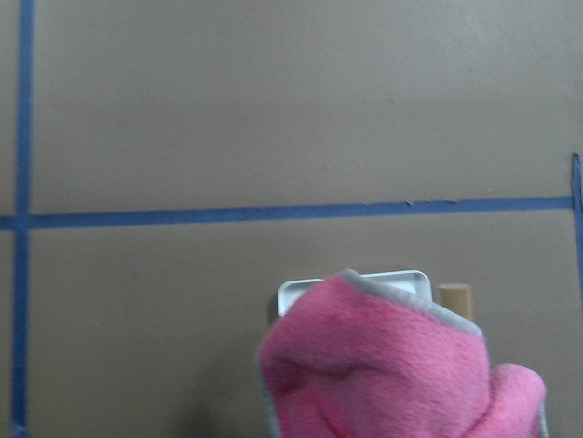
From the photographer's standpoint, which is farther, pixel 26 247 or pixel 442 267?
pixel 442 267

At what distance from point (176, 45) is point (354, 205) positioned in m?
0.17

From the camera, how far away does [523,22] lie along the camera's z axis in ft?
1.13

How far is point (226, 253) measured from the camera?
301mm

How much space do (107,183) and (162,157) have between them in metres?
0.04

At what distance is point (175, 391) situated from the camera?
28.7cm

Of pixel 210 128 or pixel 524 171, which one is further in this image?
pixel 524 171

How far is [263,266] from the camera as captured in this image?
302mm

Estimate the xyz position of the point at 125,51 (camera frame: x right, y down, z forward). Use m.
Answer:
(-0.118, -0.118, 0.308)

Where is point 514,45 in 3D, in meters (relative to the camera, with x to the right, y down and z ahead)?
(0.176, -0.137, 0.341)

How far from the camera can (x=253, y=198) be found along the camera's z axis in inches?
12.08

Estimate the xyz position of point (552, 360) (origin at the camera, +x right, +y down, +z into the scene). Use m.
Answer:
(0.194, 0.105, 0.318)

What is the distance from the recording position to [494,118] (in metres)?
0.33

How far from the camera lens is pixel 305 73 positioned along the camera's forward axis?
32.0 centimetres

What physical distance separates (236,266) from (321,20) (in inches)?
7.62

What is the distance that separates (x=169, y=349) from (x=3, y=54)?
0.23m

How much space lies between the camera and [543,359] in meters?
0.32

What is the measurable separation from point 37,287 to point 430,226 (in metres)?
0.27

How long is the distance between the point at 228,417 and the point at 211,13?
0.935ft

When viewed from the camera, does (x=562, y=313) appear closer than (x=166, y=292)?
No

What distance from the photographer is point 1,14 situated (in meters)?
0.30
